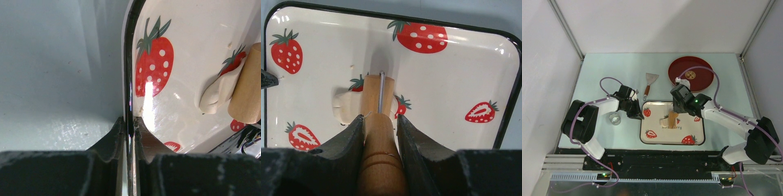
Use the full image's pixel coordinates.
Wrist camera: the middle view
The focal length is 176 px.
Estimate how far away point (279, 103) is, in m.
0.284
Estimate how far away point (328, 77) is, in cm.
26.6
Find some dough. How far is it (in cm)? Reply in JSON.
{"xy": [343, 106], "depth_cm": 26.1}
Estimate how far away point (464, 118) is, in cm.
25.2
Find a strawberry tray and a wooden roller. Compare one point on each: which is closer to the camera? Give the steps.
Strawberry tray: pixel (453, 77), depth ≈ 24.2 cm
Wooden roller: pixel (375, 92), depth ≈ 21.8 cm
Compare the depths: 21.8 < 24.2
Answer: wooden roller
